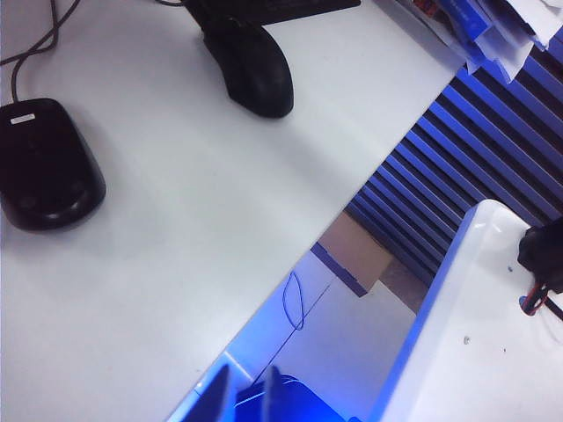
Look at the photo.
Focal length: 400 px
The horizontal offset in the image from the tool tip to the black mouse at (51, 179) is 130 mm left.
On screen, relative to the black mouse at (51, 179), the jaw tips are lower.
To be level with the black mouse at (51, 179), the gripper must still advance 148 mm.
